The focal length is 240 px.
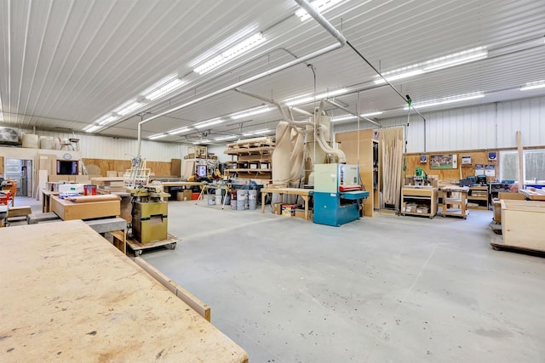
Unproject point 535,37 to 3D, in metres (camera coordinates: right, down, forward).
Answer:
(4.92, -2.69, 4.45)

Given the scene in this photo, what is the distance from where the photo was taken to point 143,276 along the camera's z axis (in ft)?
3.03

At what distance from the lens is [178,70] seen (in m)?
5.91

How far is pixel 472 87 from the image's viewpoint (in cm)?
695

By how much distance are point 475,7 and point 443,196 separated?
5.07 m

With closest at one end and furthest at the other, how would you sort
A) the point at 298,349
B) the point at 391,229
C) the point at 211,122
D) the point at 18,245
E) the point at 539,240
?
the point at 18,245
the point at 298,349
the point at 539,240
the point at 391,229
the point at 211,122

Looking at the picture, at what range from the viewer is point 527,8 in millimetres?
3705

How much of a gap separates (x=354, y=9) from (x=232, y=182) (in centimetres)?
653

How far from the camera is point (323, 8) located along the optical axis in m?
3.74

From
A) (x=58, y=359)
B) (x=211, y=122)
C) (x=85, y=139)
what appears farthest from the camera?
(x=85, y=139)

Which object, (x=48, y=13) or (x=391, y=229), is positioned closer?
(x=48, y=13)

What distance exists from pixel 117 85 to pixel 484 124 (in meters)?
12.2

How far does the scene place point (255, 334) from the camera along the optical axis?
182cm

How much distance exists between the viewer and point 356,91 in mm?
7191

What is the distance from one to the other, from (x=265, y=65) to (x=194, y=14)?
2204 mm

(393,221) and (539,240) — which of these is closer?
(539,240)

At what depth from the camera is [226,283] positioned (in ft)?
8.66

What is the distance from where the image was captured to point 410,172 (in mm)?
10086

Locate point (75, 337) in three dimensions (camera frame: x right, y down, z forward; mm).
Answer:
(-494, 391, 595)

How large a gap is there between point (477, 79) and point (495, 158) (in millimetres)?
3571

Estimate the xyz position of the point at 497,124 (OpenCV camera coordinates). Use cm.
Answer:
(787, -199, 830)

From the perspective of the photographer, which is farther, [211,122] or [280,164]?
[211,122]

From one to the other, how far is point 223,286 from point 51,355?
2181mm
